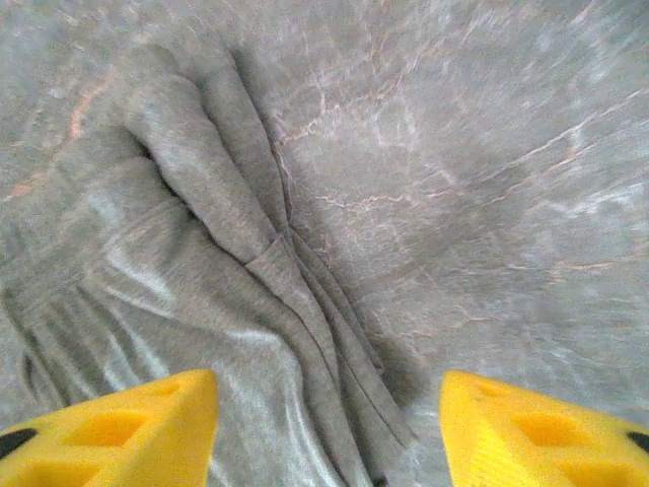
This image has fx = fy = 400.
The camera depth at the spot at pixel x=339, y=307 is 209 mm.
Measured from the camera, the spot at pixel x=566, y=169 is 167 mm away.
Of the two, the spot at pixel x=15, y=160 and the spot at pixel x=497, y=194, the one nearest the camera is the spot at pixel x=497, y=194.
The picture puts the spot at pixel x=181, y=56 at a depth of 228 mm.
